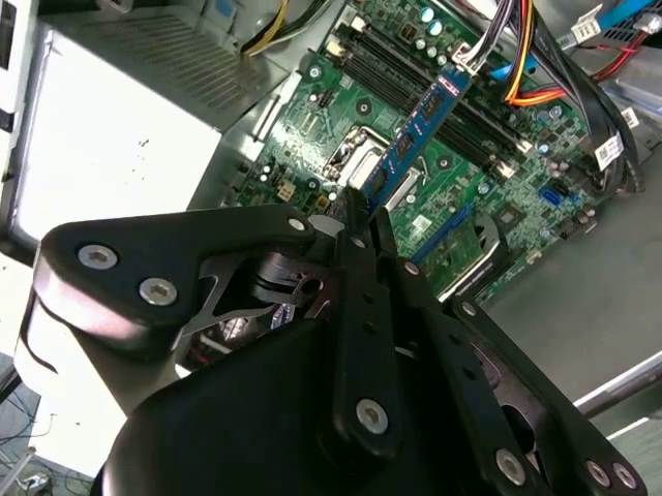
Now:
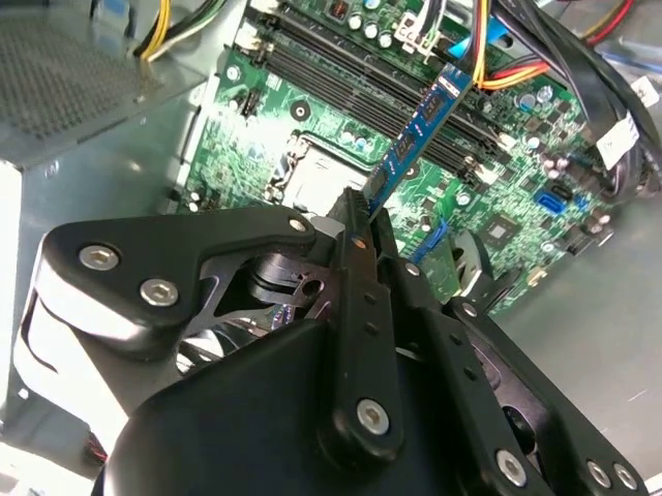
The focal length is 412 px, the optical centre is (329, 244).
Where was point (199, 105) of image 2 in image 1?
[278, 95]
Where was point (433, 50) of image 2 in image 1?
[478, 71]
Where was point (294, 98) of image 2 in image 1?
[360, 97]
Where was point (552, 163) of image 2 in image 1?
[556, 165]
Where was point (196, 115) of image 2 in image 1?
[274, 103]
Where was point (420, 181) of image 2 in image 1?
[451, 172]
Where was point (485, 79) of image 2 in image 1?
[516, 97]
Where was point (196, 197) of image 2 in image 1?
[266, 170]
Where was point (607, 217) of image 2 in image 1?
[593, 211]
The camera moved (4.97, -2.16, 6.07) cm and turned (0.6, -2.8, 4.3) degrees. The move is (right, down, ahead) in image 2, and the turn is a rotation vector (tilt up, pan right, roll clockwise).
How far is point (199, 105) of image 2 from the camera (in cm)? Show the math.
Match in image 1: (278, 95)
Lens distortion: small
Corrected for the turn = (278, 95) rotated by (-0.6, 2.8, -4.3) degrees = (288, 104)
Parallax in x = 288 - 199 = 89 px
Pixels from centre = 288 - 329 = -41 px
Depth = (focal length * move right - pixels from centre * move ahead) / parallax = (412 * 4.97 - (-41) * 6.07) / 89 = (2047.64 - (-248.87)) / 89 = 2296.51 / 89 = 25.8 cm
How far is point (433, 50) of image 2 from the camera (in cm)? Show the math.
Match in image 1: (478, 71)
Lens distortion: small
Corrected for the turn = (478, 71) rotated by (-0.6, 2.8, -4.3) degrees = (487, 61)
Parallax in x = 487 - 433 = 54 px
Pixels from centre = 487 - 329 = 158 px
Depth = (focal length * move right - pixels from centre * move ahead) / parallax = (412 * 4.97 - 158 * 6.07) / 54 = (2047.64 - 959.06) / 54 = 1088.58 / 54 = 20.2 cm
